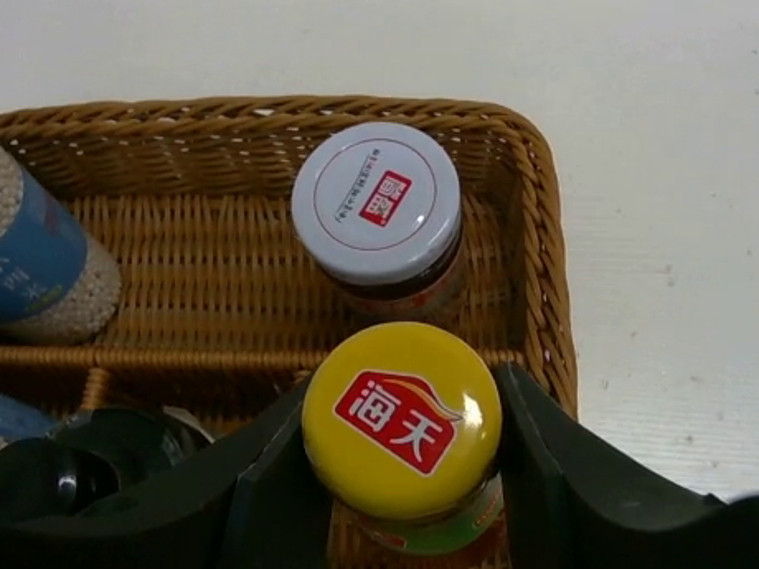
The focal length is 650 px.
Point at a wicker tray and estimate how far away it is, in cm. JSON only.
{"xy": [179, 183], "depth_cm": 33.9}
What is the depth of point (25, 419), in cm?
23.3
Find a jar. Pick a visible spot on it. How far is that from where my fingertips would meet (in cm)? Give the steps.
Where the fingertips would meet: at (418, 380), depth ≈ 14.9 cm
Jar: at (377, 208), depth ≈ 23.0 cm
Ahead = object depth - fingertip depth = 23.0 - 14.9 = 8.1 cm
Right of the fingertips ≈ -1.7 cm
Down from the fingertips ≈ -5.0 cm
Distance = √(ahead² + right² + down²) = √(8.1² + (-1.7)² + (-5.0)²) = 9.7 cm
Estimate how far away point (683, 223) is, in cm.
34.2
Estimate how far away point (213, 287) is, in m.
0.326
